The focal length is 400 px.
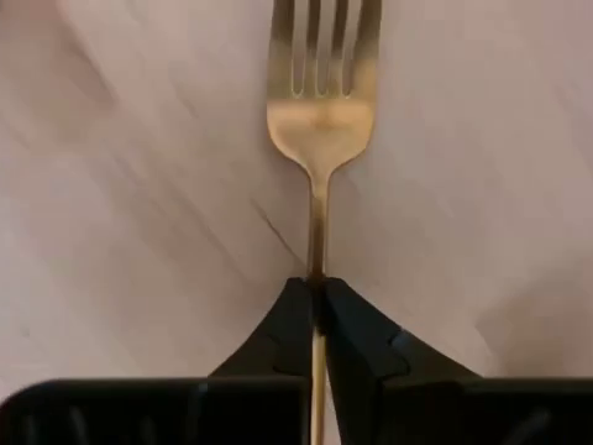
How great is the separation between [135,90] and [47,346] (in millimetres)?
77

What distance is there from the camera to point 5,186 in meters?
0.101

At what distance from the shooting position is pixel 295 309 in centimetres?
8.5

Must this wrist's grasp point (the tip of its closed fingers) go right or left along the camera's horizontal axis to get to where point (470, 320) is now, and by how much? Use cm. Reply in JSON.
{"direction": "right", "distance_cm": 4.2}

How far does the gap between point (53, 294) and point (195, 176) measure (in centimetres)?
5.3

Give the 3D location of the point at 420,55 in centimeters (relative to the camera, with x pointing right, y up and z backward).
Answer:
(3.0, 4.1, -9.8)

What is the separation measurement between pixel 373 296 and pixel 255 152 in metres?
0.051

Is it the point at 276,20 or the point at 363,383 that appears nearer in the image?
the point at 363,383

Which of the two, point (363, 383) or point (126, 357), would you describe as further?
point (126, 357)

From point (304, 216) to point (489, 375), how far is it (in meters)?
0.073

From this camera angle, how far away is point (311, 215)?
10.4cm

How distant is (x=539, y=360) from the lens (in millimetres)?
118

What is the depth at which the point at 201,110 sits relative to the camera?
0.099m

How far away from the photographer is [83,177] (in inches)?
4.00

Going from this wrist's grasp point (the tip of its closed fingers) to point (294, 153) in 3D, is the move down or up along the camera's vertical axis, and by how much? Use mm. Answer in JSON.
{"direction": "up", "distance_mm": 36}

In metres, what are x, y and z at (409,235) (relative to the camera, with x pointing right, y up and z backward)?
(0.030, -0.003, -0.108)

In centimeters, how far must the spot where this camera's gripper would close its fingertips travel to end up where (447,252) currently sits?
3.6

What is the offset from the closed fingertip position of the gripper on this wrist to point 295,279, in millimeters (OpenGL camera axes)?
(-7, 4, 4)

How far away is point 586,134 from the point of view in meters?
0.104

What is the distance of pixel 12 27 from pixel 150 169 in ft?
0.151

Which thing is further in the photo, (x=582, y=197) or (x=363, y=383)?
(x=582, y=197)

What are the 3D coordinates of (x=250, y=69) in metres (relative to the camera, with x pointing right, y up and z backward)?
(-0.011, 0.037, -0.098)

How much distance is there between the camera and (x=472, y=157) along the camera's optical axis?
0.340ft

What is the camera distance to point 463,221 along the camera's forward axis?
0.353 ft

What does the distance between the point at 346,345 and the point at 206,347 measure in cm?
5.0
